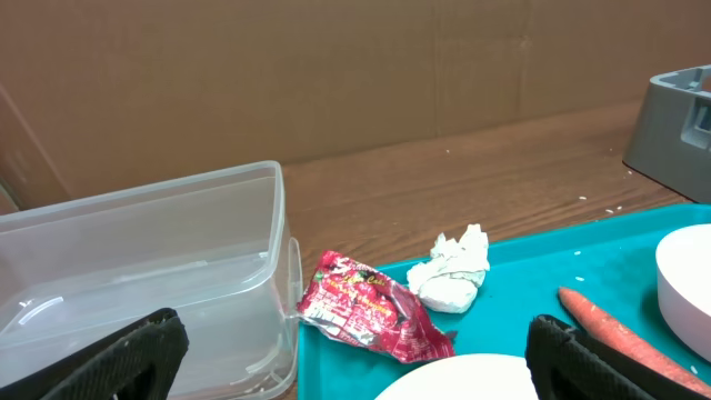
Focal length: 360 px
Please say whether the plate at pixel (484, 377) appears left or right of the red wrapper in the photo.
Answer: right
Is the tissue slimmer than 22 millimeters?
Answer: no
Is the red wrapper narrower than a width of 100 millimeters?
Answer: yes
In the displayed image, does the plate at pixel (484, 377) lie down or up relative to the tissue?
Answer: down
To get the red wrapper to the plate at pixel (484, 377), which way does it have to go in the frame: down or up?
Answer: down
